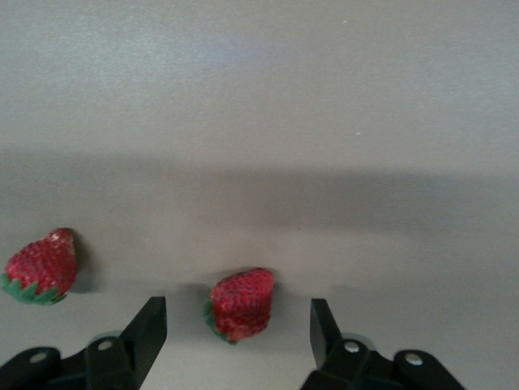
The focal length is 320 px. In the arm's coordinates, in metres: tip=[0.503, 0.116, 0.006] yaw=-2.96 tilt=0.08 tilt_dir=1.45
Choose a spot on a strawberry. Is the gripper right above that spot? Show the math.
Strawberry: pixel (40, 274)
Spot straight below the gripper: (240, 310)
Error right in the picture ≈ -0.094 m
Error up in the picture ≈ 0.026 m
Picture right, in the arm's axes = (cos(yaw), sin(yaw)) = (cos(-2.96), sin(-2.96)) = (-0.984, -0.181)
Picture up, in the arm's axes = (-sin(yaw), cos(yaw)) = (0.181, -0.984)
Move = error right × picture right + error up × picture up = -0.094 × (-0.984, -0.181) + 0.026 × (0.181, -0.984) = (0.097, -0.009) m
New position = tip + move = (0.503, 0.116) + (0.097, -0.009) = (0.600, 0.107) m
Distance to move = √(0.097² + (-0.009)²) = 0.097 m
Lined up (within 0.02 m)? 0.097 ≥ 0.02, so no
